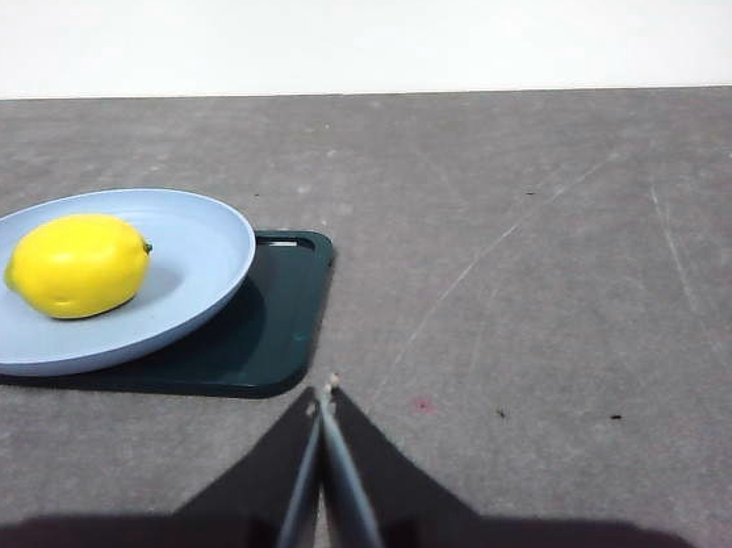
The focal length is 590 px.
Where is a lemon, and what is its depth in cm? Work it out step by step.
Position in the image: (79, 266)
Edge pixels: (77, 214), (77, 317)
Span in pixels = 317 − 214 = 103 px
Actual span ≈ 5.9 cm
Depth = focal length × actual span ÷ span in pixels = 590 × 5.9 ÷ 103 = 33.8 cm
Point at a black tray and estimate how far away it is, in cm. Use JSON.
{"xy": [251, 351], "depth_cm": 32.6}
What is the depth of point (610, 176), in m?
0.501
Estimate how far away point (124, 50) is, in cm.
74.3
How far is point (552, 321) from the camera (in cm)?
34.4
